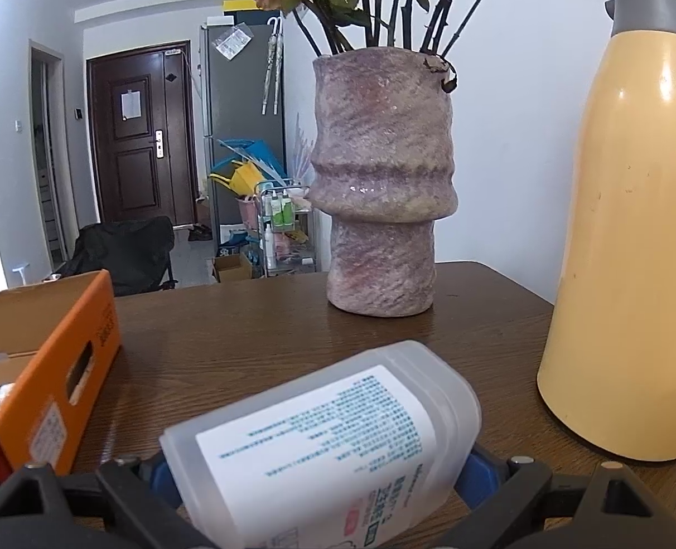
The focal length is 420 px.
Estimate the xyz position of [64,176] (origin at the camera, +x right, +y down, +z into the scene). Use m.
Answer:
(-2.568, -1.039, 3.279)

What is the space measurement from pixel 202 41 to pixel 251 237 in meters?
1.474

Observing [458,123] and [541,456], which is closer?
[541,456]

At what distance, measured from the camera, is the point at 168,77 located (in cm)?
391.4

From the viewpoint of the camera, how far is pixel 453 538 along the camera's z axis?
0.186ft

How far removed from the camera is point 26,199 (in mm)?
2498

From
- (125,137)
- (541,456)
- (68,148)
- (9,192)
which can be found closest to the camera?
(541,456)

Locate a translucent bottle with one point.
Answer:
(324, 438)

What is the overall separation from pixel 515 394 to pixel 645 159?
182mm

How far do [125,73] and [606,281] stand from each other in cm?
487.2

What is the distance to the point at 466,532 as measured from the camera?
2.29 inches

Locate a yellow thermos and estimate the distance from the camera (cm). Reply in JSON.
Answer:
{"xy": [658, 243], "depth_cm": 16.6}

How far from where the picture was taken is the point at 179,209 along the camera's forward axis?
14.441 feet

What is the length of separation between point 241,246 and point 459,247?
205.8cm

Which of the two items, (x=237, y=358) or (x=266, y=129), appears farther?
(x=266, y=129)

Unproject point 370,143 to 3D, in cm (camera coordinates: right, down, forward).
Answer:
(2.6, -10.7, 32.5)

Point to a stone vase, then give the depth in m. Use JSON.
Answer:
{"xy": [382, 188], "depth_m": 0.335}

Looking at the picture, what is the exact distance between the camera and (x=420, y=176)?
33.7cm

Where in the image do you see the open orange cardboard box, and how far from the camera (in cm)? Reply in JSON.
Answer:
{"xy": [62, 383], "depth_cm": 19.8}

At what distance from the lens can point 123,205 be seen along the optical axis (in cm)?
420.7

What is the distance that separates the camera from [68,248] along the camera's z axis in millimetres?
3304
